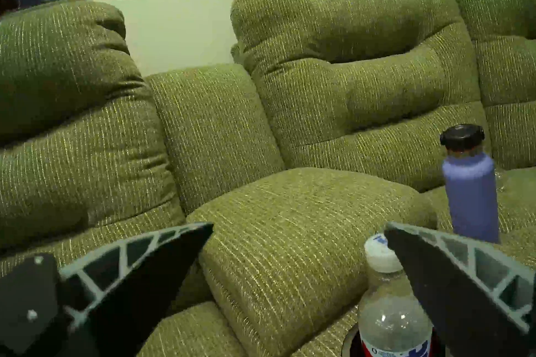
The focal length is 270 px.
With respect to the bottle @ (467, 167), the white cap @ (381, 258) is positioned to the left in the frame.
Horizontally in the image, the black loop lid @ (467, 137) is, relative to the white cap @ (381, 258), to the right.
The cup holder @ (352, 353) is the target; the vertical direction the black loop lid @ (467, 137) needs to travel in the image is down.
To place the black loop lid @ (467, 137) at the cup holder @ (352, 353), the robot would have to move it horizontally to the left in the image.
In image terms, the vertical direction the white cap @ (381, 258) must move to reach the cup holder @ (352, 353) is down.
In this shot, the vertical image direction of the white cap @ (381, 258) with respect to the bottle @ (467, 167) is down.
